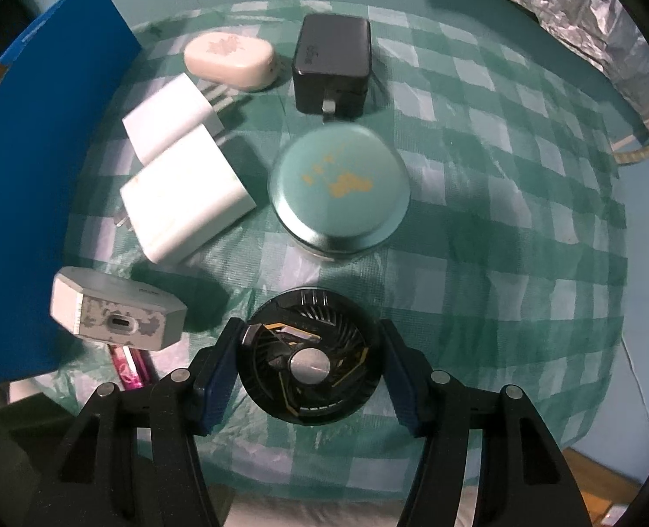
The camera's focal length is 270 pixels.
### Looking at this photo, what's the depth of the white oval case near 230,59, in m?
~0.119 metres

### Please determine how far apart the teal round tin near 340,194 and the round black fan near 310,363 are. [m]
~0.062 metres

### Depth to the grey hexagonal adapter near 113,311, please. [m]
~0.079 metres

